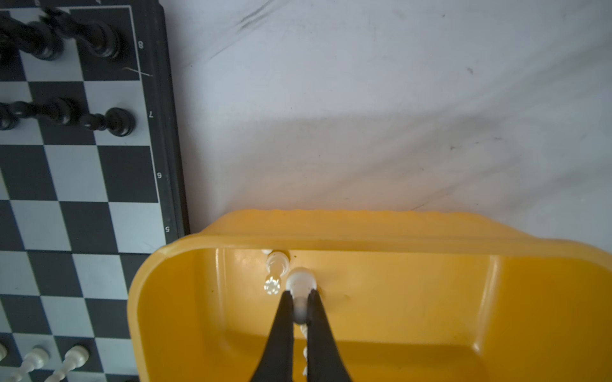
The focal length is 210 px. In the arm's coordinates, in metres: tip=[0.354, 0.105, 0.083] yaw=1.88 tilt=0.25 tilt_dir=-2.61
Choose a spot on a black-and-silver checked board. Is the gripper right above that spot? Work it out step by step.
Black-and-silver checked board: pixel (92, 195)
Going straight down, the gripper lands at: (300, 231)
Gap right in the picture: about -0.139 m
Gap up in the picture: about 0.030 m
Picture right, in the arm's axes = (cos(yaw), sin(yaw)) = (cos(1.88), sin(1.88)) = (-0.304, 0.953)
Picture up, in the arm's axes = (-sin(yaw), cos(yaw)) = (-0.953, -0.304)
Move = gap right * picture right + gap up * picture up = -0.139 * (-0.304, 0.953) + 0.030 * (-0.953, -0.304) = (0.014, -0.142) m
Target = tip + move = (0.354, 0.105) + (0.014, -0.142) = (0.368, -0.037) m
Length of the move = sqrt(0.014^2 + (-0.142)^2) = 0.143 m
Lined up (within 0.02 m)? 0.143 >= 0.02, so no
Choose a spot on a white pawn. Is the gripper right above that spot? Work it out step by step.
White pawn: pixel (77, 356)
Going straight down, the gripper lands at: (300, 231)
Gap right in the picture: about -0.176 m
Gap up in the picture: about -0.095 m
Picture right, in the arm's axes = (cos(yaw), sin(yaw)) = (cos(1.88), sin(1.88)) = (-0.304, 0.953)
Picture up, in the arm's axes = (-sin(yaw), cos(yaw)) = (-0.953, -0.304)
Move = gap right * picture right + gap up * picture up = -0.176 * (-0.304, 0.953) + (-0.095) * (-0.953, -0.304) = (0.144, -0.139) m
Target = tip + move = (0.354, 0.105) + (0.144, -0.139) = (0.498, -0.034) m
Length of the move = sqrt(0.144^2 + (-0.139)^2) = 0.200 m
Lined up (within 0.02 m)? 0.200 >= 0.02, so no
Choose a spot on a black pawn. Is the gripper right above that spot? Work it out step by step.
Black pawn: pixel (118, 121)
Going straight down, the gripper lands at: (300, 231)
Gap right in the picture: about -0.103 m
Gap up in the picture: about 0.074 m
Picture right, in the arm's axes = (cos(yaw), sin(yaw)) = (cos(1.88), sin(1.88)) = (-0.304, 0.953)
Picture up, in the arm's axes = (-sin(yaw), cos(yaw)) = (-0.953, -0.304)
Move = gap right * picture right + gap up * picture up = -0.103 * (-0.304, 0.953) + 0.074 * (-0.953, -0.304) = (-0.039, -0.121) m
Target = tip + move = (0.354, 0.105) + (-0.039, -0.121) = (0.315, -0.016) m
Length of the move = sqrt((-0.039)^2 + (-0.121)^2) = 0.127 m
Lined up (within 0.02 m)? 0.127 >= 0.02, so no
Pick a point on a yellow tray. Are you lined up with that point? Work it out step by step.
Yellow tray: pixel (455, 299)
Going straight down, the gripper lands at: (300, 231)
Gap right in the picture: about 0.120 m
Gap up in the picture: about -0.051 m
Picture right, in the arm's axes = (cos(yaw), sin(yaw)) = (cos(1.88), sin(1.88)) = (-0.304, 0.953)
Picture up, in the arm's axes = (-sin(yaw), cos(yaw)) = (-0.953, -0.304)
Move = gap right * picture right + gap up * picture up = 0.120 * (-0.304, 0.953) + (-0.051) * (-0.953, -0.304) = (0.012, 0.130) m
Target = tip + move = (0.354, 0.105) + (0.012, 0.130) = (0.366, 0.235) m
Length of the move = sqrt(0.012^2 + 0.130^2) = 0.131 m
Lined up (within 0.02 m)? 0.131 >= 0.02, so no
